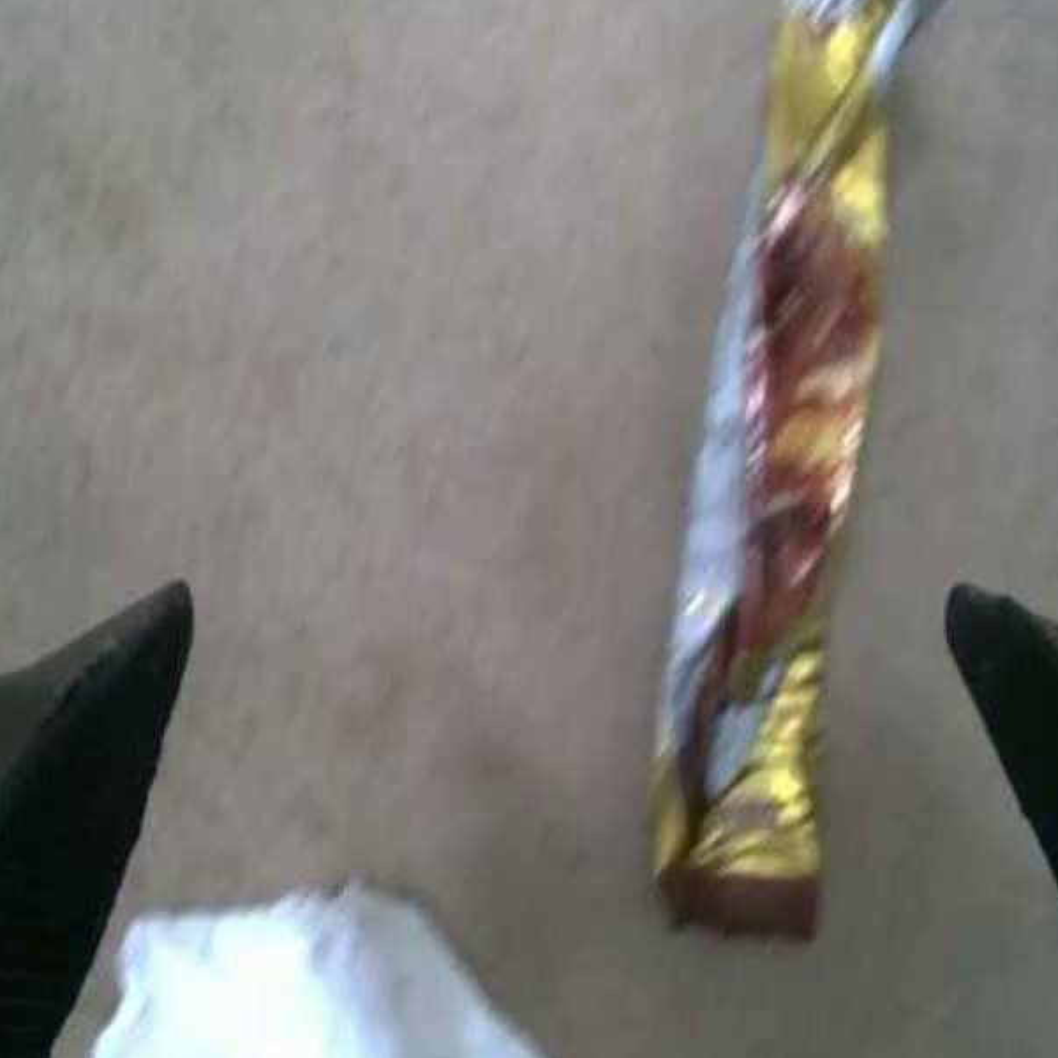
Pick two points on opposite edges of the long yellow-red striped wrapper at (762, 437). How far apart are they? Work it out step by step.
True size ≈ 3.7 cm
Edges: (705, 429), (860, 453)
Size in the image = √((860 - 705)² + (453 - 429)²) = 157 px
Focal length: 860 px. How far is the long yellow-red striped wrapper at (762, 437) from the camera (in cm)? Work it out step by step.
Distance = focal length · true size / size in the image = 860 · 3.7 / 157 = 20.3 cm
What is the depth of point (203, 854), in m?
0.20
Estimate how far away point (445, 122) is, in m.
0.23
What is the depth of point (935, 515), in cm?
21.4
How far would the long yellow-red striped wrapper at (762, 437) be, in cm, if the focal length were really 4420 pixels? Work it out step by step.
Distance = focal length · true size / size in the image = 4420 · 3.7 / 157 = 104.2 cm
